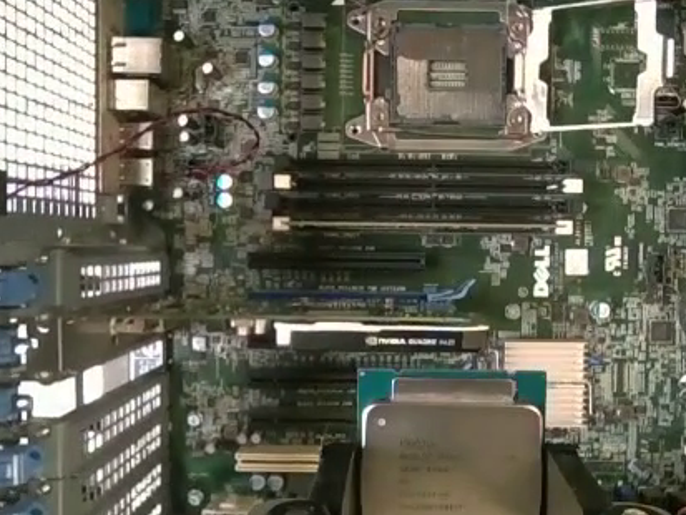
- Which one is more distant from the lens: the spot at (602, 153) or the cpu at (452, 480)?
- The spot at (602, 153) lies farther out.
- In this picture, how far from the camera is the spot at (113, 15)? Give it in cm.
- About 32.5 cm.
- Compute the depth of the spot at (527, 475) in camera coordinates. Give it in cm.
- About 15.2 cm from the camera.
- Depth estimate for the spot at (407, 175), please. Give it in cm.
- It's 33.7 cm away.
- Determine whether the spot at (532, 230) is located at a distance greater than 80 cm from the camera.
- no
